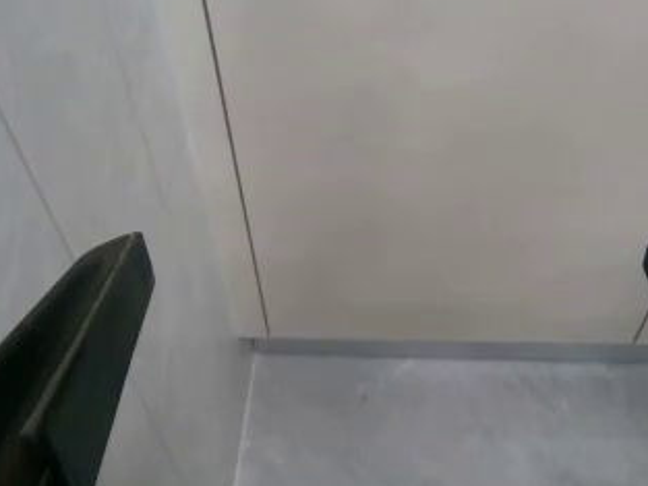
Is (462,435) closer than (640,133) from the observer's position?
No

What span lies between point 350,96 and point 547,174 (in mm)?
178

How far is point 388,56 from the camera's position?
0.476 metres

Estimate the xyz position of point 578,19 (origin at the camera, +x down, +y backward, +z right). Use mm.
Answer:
(-149, -451, 170)

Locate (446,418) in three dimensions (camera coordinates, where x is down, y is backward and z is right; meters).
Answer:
(0.204, -0.769, 0.141)

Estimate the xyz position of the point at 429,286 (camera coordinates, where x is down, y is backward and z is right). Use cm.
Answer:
(4.3, -65.7, 10.3)

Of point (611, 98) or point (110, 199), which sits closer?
point (110, 199)

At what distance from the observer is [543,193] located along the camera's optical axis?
565mm

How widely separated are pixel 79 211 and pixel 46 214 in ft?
0.104

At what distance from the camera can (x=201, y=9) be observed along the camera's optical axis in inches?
17.91

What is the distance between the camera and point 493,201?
57.4 cm

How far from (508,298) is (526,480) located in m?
0.213

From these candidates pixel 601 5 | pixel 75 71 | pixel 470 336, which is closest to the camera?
pixel 75 71

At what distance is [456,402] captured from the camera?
78.2 cm

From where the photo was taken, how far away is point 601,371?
0.802 m

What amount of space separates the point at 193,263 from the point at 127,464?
175 mm

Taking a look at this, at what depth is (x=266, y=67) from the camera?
0.485 m

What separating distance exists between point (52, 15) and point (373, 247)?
1.206ft

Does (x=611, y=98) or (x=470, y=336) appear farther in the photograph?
(x=470, y=336)

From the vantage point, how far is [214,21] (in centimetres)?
46.1

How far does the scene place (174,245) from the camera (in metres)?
0.491

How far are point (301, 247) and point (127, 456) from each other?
0.850 ft

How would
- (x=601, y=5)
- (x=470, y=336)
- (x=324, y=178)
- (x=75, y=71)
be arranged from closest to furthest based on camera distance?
(x=75, y=71) → (x=601, y=5) → (x=324, y=178) → (x=470, y=336)
